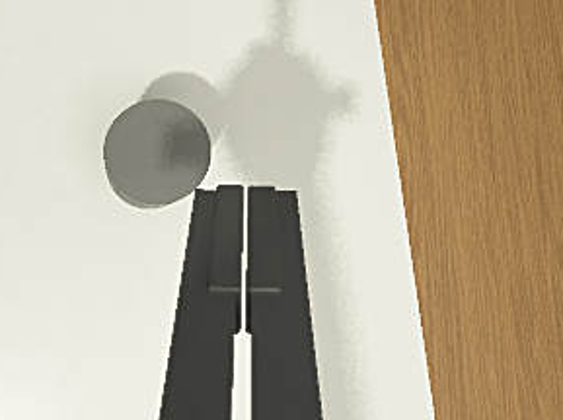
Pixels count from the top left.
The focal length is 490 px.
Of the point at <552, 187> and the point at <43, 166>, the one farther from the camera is the point at <552, 187>.
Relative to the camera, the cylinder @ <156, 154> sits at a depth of 0.270 meters.
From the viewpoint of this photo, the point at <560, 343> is 0.442 meters away.
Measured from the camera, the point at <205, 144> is 0.279 meters away.
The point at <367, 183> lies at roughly 0.391 meters from the camera.
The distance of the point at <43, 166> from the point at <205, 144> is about 0.120 meters.
